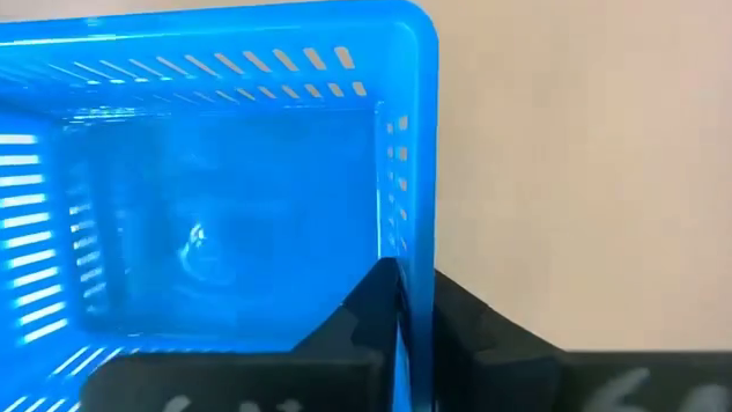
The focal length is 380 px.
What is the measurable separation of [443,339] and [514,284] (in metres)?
0.106

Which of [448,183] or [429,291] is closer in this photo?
[429,291]

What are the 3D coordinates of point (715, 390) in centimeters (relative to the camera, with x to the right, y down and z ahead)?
(3.3, 1.7, 3.5)

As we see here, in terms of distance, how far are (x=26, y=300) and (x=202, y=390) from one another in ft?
0.555

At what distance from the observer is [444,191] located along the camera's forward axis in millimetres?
154

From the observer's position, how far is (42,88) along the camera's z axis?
121 mm

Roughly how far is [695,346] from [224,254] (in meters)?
0.215

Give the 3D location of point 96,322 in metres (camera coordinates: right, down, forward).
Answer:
(-0.122, 0.053, 0.168)

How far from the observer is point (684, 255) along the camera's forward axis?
160mm

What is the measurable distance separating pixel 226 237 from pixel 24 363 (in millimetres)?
91

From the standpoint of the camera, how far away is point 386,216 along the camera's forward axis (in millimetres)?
137

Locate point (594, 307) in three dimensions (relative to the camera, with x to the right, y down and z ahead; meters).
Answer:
(0.102, 0.045, 0.164)

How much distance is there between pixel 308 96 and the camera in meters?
0.135

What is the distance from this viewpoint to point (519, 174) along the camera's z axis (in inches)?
6.04

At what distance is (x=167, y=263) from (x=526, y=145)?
0.160m

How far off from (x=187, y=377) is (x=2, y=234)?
6.47 inches

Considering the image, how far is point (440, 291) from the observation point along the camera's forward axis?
0.081 metres

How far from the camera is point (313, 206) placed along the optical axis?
15.5cm

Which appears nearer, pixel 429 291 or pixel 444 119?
pixel 429 291

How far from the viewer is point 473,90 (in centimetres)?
14.8
